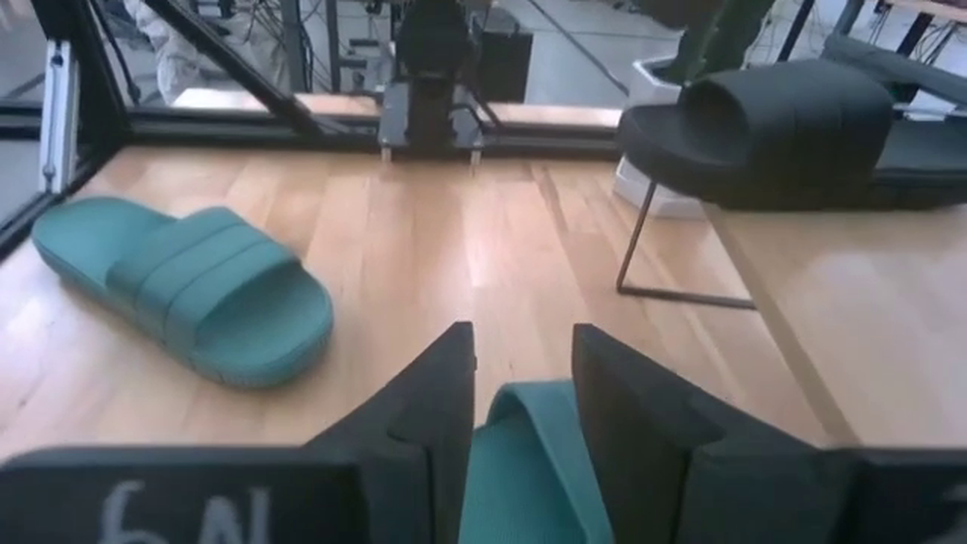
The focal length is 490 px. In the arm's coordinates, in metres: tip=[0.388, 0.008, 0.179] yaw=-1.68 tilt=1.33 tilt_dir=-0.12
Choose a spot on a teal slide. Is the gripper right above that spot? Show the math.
Teal slide: pixel (522, 469)
Going straight down, the gripper lands: below the image
Error right in the image ~ 0.022 m
Error up in the image ~ 0.077 m
Image right, in the arm's axes = (cos(yaw), sin(yaw)) = (cos(-1.68), sin(-1.68)) = (-0.109, -0.994)
Image up, in the arm's axes = (-sin(yaw), cos(yaw)) = (0.994, -0.109)
Move = error right * image right + error up * image up = 0.022 * (-0.109, -0.994) + 0.077 * (0.994, -0.109) = (0.074, -0.030) m
New position = tip + move = (0.388, 0.008) + (0.074, -0.030) = (0.462, -0.022) m
Length of the move = sqrt(0.074**2 + (-0.030)**2) = 0.080 m
Lined up (within 0.02 m)? 0.080 >= 0.02, so no
